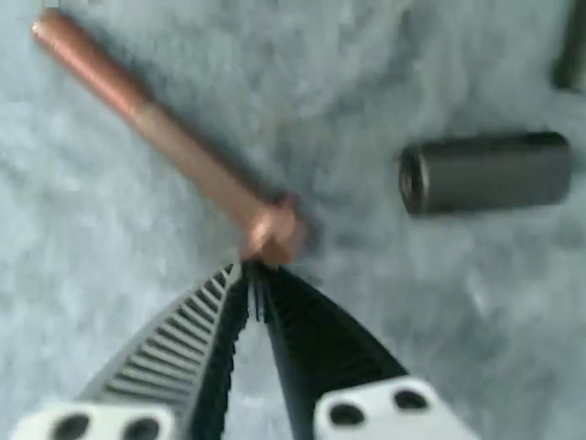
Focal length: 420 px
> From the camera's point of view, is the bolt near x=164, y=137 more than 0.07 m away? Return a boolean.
True
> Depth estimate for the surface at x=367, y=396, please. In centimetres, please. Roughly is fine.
7 cm
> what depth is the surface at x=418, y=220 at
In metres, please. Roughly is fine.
0.12 m
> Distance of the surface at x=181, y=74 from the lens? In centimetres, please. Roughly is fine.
11 cm
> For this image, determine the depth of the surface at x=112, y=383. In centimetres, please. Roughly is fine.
8 cm
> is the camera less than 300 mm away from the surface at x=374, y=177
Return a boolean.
True
